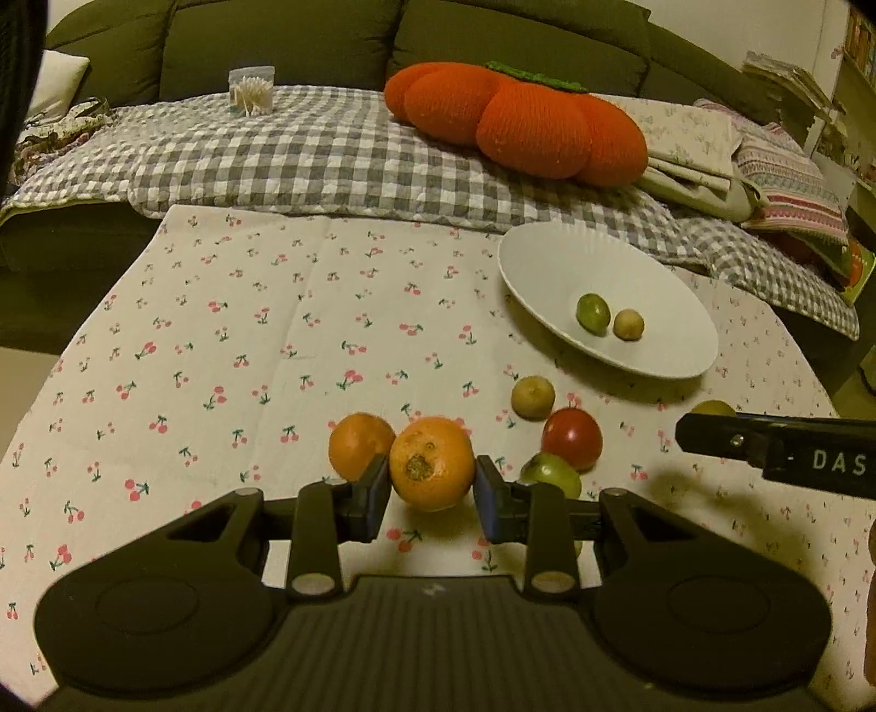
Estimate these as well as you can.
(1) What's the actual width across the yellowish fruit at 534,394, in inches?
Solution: 1.1
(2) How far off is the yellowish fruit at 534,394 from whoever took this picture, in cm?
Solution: 24.6
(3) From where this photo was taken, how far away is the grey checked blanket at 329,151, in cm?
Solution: 38.6
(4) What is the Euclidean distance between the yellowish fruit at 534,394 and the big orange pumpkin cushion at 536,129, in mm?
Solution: 294
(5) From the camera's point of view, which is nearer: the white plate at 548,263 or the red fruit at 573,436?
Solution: red fruit
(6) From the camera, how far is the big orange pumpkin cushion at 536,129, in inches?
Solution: 14.3
